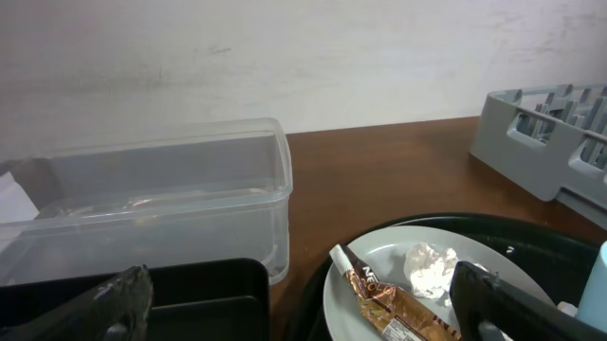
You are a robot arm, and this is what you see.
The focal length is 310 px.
### What's the depth of the spot at pixel (299, 97) in this frame? Round it.
61cm

### When you look at this picture and think about how far things are from the camera, which would you say is nearer, the spot at pixel (73, 236) or the spot at pixel (397, 153)?
The spot at pixel (73, 236)

### Is the spot at pixel (199, 166) at less than 80cm from the camera?
Yep

### Give the depth of the spot at pixel (483, 101) relative to the camera. Round it.
68cm

### Tell me the distance from the camera to the spot at pixel (423, 286). Round it.
29cm

